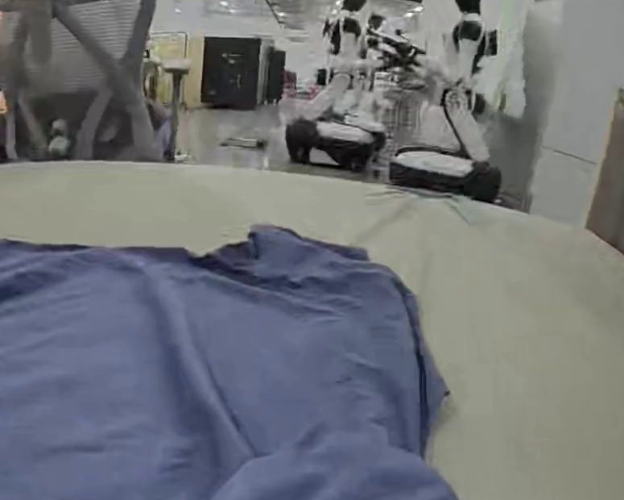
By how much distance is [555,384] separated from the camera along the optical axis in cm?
37.5

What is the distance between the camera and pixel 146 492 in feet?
0.690

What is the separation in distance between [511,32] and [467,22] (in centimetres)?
82.4

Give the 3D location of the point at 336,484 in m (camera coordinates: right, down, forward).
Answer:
(0.014, 0.119, 0.213)

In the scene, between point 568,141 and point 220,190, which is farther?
point 568,141

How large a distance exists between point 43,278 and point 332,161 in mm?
3409

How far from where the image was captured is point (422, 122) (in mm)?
3621

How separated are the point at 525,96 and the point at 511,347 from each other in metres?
3.302

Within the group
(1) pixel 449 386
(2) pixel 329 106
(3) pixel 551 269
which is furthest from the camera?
(2) pixel 329 106

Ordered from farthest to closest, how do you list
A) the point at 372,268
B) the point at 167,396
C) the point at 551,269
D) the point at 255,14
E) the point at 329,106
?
the point at 255,14
the point at 329,106
the point at 551,269
the point at 372,268
the point at 167,396

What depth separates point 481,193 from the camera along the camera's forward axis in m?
2.793

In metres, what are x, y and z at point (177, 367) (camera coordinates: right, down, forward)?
(-0.098, 0.082, 0.314)

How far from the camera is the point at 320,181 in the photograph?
3.286 feet

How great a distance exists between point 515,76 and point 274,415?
362.1 cm

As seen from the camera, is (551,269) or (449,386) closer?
(449,386)

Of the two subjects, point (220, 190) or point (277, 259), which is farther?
point (220, 190)

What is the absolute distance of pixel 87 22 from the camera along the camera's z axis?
3.099 ft

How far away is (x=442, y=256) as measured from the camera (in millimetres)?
642

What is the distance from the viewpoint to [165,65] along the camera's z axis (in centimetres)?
133.4

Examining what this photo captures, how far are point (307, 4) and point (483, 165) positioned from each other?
554.5cm

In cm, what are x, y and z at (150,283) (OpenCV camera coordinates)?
(-15.7, 2.9, 43.0)

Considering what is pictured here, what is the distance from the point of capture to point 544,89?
2818 millimetres

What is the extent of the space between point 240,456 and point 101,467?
0.271 ft
